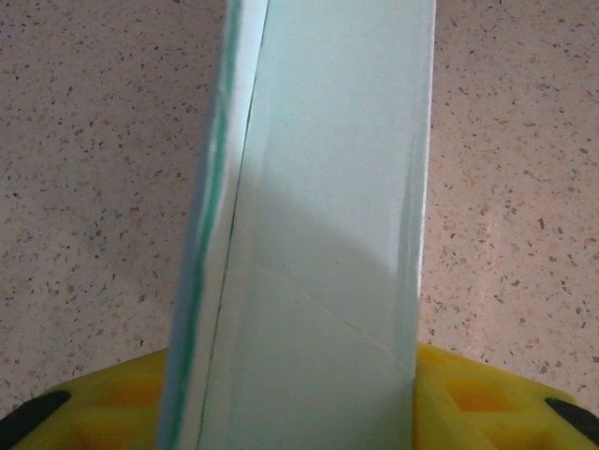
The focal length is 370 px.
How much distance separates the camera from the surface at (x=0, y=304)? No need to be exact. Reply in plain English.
17 cm.
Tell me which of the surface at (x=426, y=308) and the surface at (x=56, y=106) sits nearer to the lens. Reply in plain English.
Closer: the surface at (x=426, y=308)
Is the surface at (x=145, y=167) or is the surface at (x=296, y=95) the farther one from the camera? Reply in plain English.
The surface at (x=145, y=167).
